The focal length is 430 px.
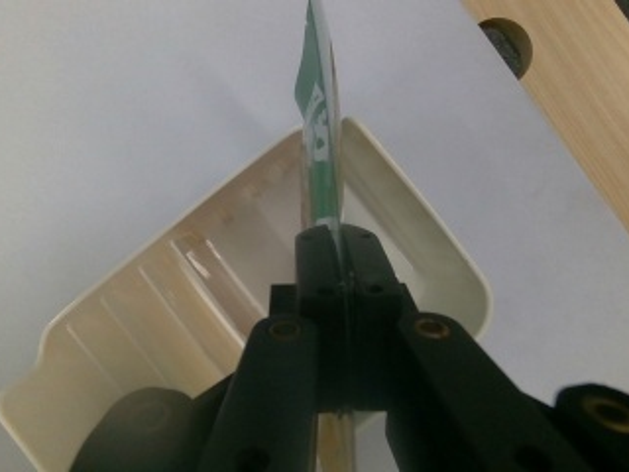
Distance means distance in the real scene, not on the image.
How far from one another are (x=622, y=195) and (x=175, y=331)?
1.094ft

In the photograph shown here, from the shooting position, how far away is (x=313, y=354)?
2.67 inches

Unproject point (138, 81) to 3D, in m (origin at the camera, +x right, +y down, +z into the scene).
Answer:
(-0.123, -0.108, 0.293)

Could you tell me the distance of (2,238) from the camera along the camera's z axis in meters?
0.299

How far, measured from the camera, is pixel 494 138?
0.295 meters

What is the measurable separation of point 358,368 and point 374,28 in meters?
0.269

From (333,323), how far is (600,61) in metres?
0.338

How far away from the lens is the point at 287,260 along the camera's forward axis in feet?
0.957

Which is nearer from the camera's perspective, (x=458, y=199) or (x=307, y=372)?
(x=307, y=372)

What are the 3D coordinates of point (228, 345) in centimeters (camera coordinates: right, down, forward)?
(-6.0, 7.6, 29.4)

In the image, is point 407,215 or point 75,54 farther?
point 75,54

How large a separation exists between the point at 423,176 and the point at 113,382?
24.0 cm

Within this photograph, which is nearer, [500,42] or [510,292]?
[510,292]

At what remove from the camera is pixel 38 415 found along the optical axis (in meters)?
0.227

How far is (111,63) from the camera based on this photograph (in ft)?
0.959

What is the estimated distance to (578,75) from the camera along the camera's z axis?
31.4 centimetres

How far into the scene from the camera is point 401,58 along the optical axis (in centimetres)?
29.2
